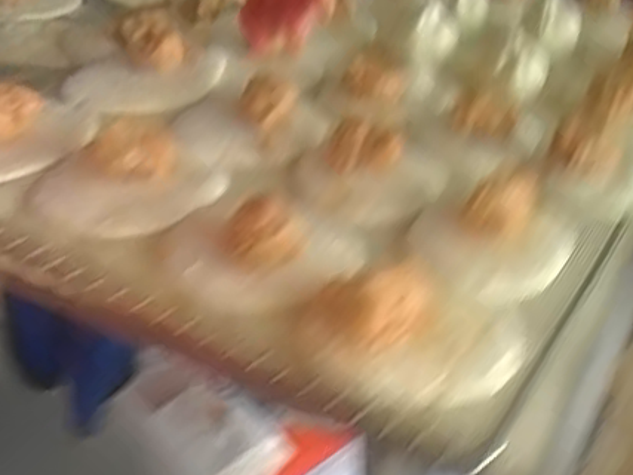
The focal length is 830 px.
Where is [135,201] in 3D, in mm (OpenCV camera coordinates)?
(-94, -20, 471)

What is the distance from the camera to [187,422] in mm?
953

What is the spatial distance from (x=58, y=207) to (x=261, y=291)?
0.126 metres

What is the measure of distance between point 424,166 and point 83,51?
34.6 centimetres

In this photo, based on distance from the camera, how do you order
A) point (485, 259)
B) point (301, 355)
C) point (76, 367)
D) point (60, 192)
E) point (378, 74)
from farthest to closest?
point (378, 74), point (76, 367), point (60, 192), point (485, 259), point (301, 355)

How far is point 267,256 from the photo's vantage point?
0.432 m

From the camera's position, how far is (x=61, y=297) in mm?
443

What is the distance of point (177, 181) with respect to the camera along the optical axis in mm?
494

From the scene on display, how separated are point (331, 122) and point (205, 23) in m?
0.216

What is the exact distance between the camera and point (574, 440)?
485 millimetres

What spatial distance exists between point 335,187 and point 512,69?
0.658ft

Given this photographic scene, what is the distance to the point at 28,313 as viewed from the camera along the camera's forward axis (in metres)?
0.537

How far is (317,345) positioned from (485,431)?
0.284 ft

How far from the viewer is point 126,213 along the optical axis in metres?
0.465

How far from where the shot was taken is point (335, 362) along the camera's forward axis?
0.383 m

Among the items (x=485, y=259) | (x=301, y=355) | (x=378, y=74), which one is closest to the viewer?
(x=301, y=355)

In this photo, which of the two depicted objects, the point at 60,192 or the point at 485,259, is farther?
the point at 60,192

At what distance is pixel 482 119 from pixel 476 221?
0.492 feet

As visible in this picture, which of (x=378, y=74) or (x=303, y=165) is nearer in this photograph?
(x=303, y=165)

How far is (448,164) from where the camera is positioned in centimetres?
52.5

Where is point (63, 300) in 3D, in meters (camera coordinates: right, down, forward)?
(-0.122, 0.030, 0.442)

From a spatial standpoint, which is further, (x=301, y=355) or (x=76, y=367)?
(x=76, y=367)

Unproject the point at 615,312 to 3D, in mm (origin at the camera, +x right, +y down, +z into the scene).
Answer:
(171, 44, 458)
